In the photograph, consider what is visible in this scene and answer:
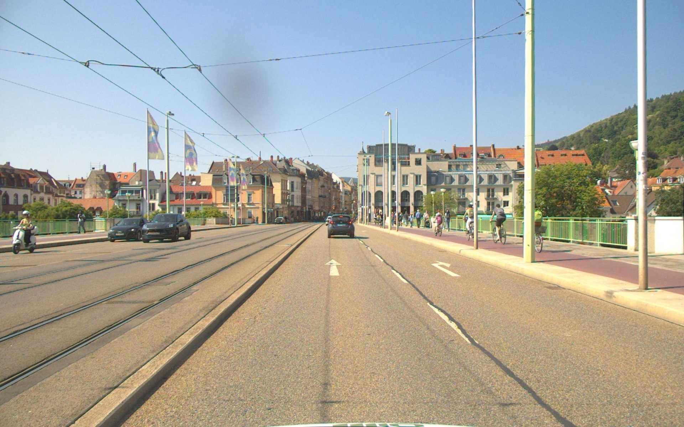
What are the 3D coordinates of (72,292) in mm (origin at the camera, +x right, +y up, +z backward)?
(-4939, -1416, -10333)

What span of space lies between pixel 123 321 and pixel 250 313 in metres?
1.83

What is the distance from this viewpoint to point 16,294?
1033 cm

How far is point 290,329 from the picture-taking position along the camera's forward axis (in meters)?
7.65

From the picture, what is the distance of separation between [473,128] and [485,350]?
1661 cm

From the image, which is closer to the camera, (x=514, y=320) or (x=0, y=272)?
(x=514, y=320)

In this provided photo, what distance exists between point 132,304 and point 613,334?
713 cm

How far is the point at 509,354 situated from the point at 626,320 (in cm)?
311

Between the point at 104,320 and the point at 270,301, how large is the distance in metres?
2.84

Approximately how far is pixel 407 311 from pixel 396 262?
945cm

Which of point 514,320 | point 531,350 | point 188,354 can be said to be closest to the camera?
point 188,354

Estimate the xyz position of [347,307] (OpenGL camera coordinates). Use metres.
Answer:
(0.00, -1.52, -9.37)

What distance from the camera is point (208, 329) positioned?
711 centimetres

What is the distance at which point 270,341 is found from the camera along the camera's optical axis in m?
6.81

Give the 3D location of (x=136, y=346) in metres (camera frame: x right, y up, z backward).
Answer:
(-2.29, -1.41, -6.24)

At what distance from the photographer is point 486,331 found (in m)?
7.51

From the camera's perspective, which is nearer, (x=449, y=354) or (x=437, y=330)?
(x=449, y=354)

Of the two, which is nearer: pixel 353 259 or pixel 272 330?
pixel 272 330

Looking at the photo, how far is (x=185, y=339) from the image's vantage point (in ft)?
21.3

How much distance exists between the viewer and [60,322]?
25.5 feet

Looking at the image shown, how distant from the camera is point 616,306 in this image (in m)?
9.56

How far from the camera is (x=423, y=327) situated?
7.80 m

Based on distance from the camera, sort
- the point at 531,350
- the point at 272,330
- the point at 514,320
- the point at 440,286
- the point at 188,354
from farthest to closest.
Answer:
the point at 440,286 > the point at 514,320 > the point at 272,330 > the point at 531,350 > the point at 188,354
